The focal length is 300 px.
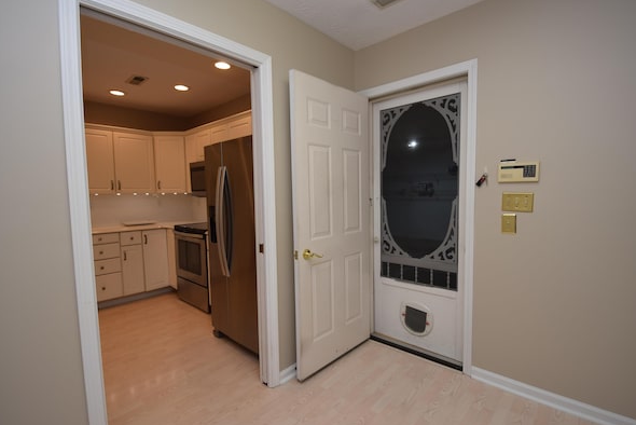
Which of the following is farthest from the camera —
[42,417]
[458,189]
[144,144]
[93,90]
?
[144,144]

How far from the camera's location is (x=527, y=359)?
77.0 inches

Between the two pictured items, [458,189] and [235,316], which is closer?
[458,189]

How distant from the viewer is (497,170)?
2.00 metres

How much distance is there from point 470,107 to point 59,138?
91.4 inches

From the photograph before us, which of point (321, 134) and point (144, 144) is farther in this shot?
point (144, 144)

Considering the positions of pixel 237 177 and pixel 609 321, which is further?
pixel 237 177

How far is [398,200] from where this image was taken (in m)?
2.64

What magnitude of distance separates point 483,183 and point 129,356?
3169 millimetres

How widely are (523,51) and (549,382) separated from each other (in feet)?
6.86

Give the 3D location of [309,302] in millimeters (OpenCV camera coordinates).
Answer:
(-57, 652, 2186)

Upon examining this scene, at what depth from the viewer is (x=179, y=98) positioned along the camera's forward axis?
3891mm

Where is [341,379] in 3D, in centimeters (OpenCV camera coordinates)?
(17, 123, 223)

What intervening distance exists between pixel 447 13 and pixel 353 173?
1.31 metres

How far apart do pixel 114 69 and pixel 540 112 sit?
3591 millimetres

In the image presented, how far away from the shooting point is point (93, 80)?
3201 millimetres

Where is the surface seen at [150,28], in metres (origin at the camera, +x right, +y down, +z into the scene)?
(-0.84, -0.93, 1.53)

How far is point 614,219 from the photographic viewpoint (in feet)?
5.39

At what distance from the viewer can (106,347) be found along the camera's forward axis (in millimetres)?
2788

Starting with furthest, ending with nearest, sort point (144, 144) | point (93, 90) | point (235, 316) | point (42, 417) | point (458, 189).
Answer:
point (144, 144) → point (93, 90) → point (235, 316) → point (458, 189) → point (42, 417)

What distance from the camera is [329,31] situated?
93.6 inches

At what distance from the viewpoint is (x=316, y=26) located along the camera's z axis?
7.54 feet

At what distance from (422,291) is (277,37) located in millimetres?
2254
